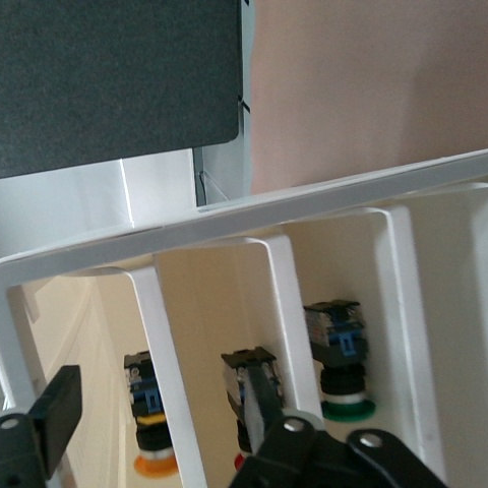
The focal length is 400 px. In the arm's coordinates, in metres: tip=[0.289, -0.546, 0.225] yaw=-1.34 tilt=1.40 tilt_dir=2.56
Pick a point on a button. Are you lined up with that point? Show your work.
Button: at (149, 432)
Going straight down, the gripper lands: right of the image
Offset right in the image ≈ -0.021 m
Offset up in the image ≈ -0.105 m
Image right, in the arm's axes = (cos(yaw), sin(yaw)) = (cos(-1.34), sin(-1.34)) = (0.229, -0.973)
Image up, in the arm's axes = (-sin(yaw), cos(yaw)) = (0.973, 0.229)
Move = offset right * image right + offset up * image up = -0.021 * (0.229, -0.973) + (-0.105) * (0.973, 0.229) = (-0.107, -0.004) m
Target = tip + move = (0.289, -0.546) + (-0.107, -0.004) = (0.182, -0.550) m
Distance to move = sqrt((-0.107)^2 + (-0.004)^2) = 0.107 m
Lined up (within 0.02 m)? 0.107 >= 0.02, so no
